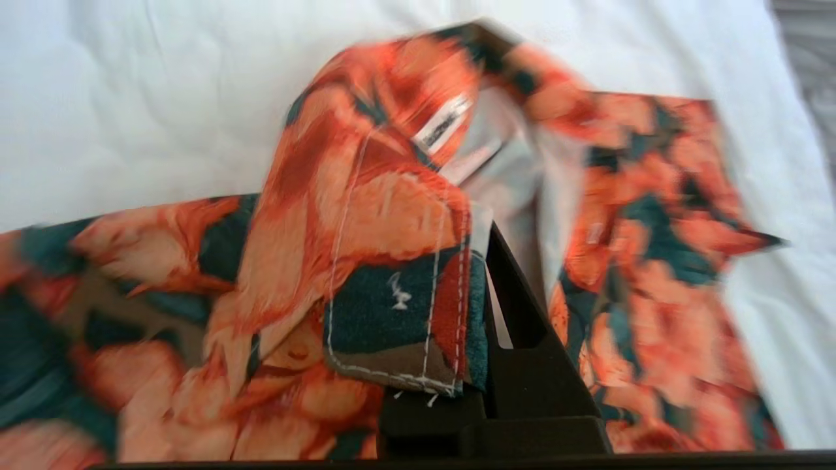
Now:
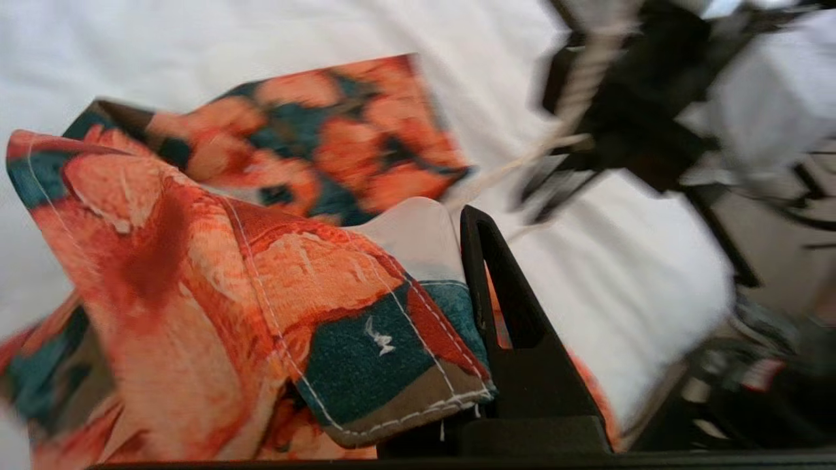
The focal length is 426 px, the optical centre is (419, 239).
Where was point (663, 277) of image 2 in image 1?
out of view
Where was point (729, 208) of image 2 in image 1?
hidden
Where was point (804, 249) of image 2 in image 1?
out of view
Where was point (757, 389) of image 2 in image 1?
out of view
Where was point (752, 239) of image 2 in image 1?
hidden
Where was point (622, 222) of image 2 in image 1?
out of view
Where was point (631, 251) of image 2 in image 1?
out of view
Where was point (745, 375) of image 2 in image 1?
out of view
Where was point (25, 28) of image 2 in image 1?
out of view
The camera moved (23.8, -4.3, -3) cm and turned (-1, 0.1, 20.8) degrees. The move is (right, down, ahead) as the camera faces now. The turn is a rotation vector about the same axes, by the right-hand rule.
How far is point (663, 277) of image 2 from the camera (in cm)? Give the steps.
In image 1: out of view, so can't triangulate
Estimated depth: about 50.0 cm
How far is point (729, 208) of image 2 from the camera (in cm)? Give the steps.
In image 1: hidden, so can't triangulate
Estimated depth: about 152.6 cm
